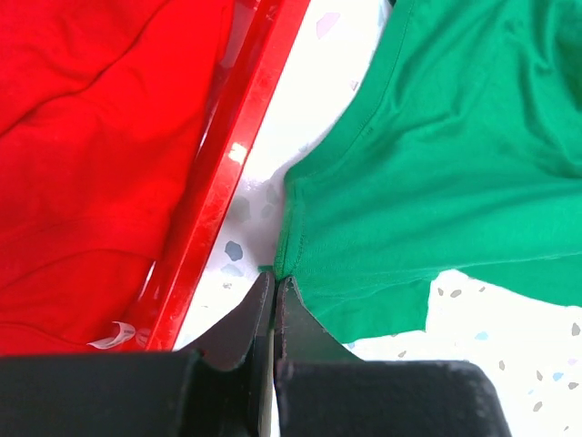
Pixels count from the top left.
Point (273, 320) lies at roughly 9.5 cm from the camera.
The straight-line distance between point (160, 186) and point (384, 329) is 22.0 cm.
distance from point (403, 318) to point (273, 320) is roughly 25.3 cm
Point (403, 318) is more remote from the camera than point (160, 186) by 9.6 cm.
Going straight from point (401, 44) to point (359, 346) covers 25.5 cm.
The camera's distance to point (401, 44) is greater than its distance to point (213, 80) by 4.9 cm.
